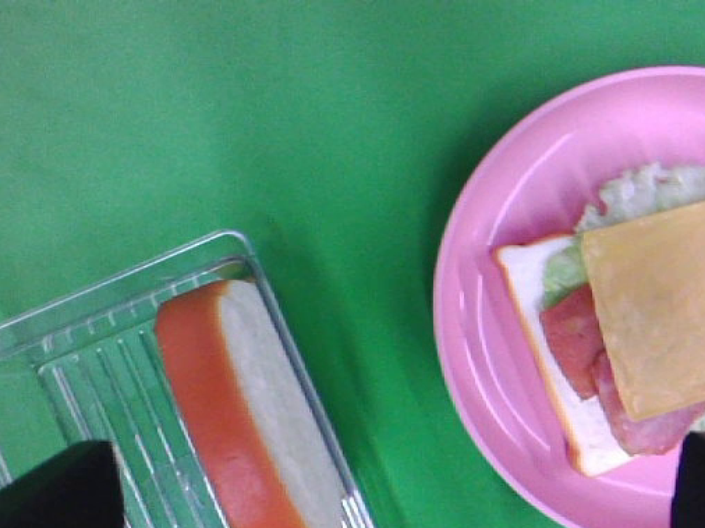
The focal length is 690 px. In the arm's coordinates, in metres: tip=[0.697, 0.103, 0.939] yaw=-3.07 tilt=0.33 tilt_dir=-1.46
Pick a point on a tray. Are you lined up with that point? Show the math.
Tray: at (67, 372)
Spot straight below the gripper: (394, 354)
Offset right in the image ≈ -0.154 m
Offset up in the image ≈ -0.011 m
Image right, in the arm's axes = (cos(yaw), sin(yaw)) = (cos(-3.07), sin(-3.07)) = (-0.997, -0.072)
Image up, in the arm's axes = (-sin(yaw), cos(yaw)) = (0.072, -0.997)
Move = offset right × image right + offset up × image up = -0.154 × (-0.997, -0.072) + (-0.011) × (0.072, -0.997) = (0.153, 0.022) m
Target = tip + move = (0.697, 0.103) + (0.153, 0.022) = (0.850, 0.125) m
Distance to move = √(0.153² + 0.022²) = 0.155 m
Lined up (within 0.02 m)? 0.155 ≥ 0.02, so no
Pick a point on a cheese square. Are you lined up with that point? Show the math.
Cheese square: at (701, 286)
Spot straight below the gripper: (394, 354)
Offset right in the image ≈ 0.130 m
Offset up in the image ≈ 0.036 m
Image right, in the arm's axes = (cos(yaw), sin(yaw)) = (cos(-3.07), sin(-3.07)) = (-0.997, -0.072)
Image up, in the arm's axes = (-sin(yaw), cos(yaw)) = (0.072, -0.997)
Move = offset right × image right + offset up × image up = 0.130 × (-0.997, -0.072) + 0.036 × (0.072, -0.997) = (-0.127, -0.045) m
Target = tip + move = (0.697, 0.103) + (-0.127, -0.045) = (0.570, 0.058) m
Distance to move = √((-0.127)² + (-0.045)²) = 0.135 m
Lined up (within 0.02 m)? 0.135 ≥ 0.02, so no
